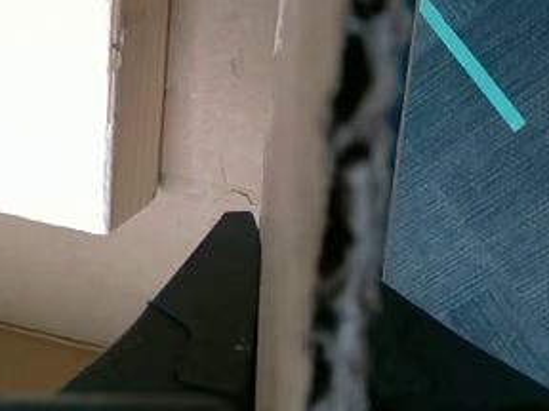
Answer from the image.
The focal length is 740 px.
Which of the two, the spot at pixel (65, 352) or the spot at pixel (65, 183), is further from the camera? the spot at pixel (65, 352)
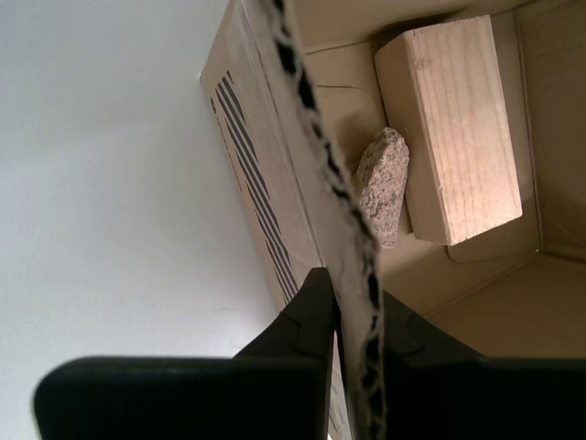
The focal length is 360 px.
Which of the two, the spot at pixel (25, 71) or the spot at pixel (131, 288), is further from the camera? the spot at pixel (131, 288)
